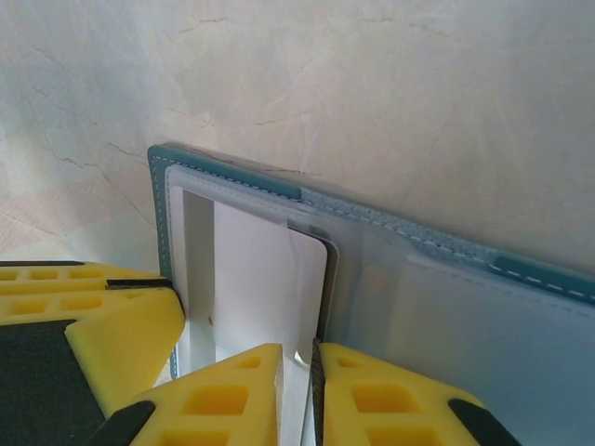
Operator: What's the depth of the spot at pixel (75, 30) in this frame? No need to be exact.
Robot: 12 cm
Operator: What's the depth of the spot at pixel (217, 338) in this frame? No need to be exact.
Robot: 12 cm
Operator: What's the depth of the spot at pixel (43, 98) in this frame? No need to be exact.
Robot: 15 cm
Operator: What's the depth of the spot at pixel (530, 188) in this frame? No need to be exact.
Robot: 6 cm
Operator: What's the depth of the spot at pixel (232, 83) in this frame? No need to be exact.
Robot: 9 cm
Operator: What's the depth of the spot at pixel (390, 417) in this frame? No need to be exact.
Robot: 6 cm
